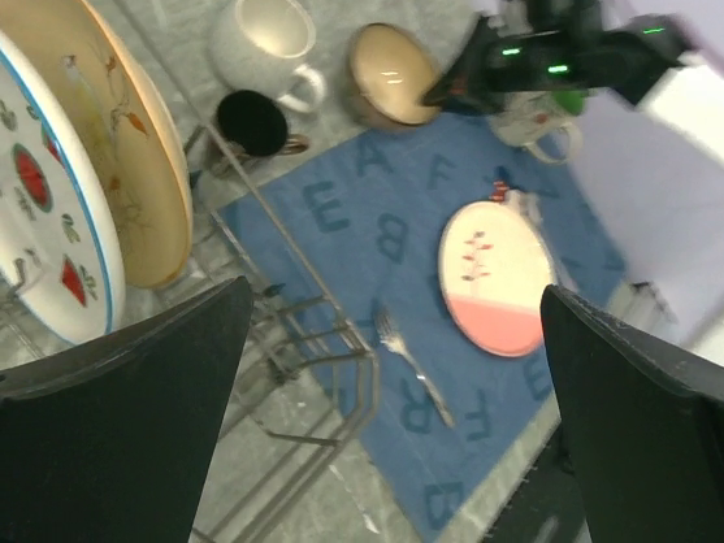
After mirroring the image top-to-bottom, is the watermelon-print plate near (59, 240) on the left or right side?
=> Left
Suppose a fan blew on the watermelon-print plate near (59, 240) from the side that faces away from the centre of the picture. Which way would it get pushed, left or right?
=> Right
